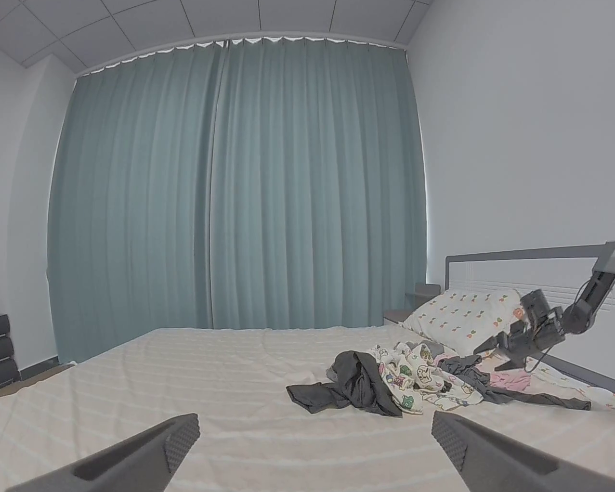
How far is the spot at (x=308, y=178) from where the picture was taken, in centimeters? The depth is 189 centimeters.
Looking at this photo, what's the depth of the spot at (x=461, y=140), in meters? Its depth is about 1.44 meters.
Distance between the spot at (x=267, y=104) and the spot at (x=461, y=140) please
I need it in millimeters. It's about 1471 millimeters.
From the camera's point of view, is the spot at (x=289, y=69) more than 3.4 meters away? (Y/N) N
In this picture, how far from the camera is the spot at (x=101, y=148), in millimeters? The depth is 1814 millimeters.
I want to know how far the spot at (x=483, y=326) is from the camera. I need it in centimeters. Somewhere near 87 centimeters.
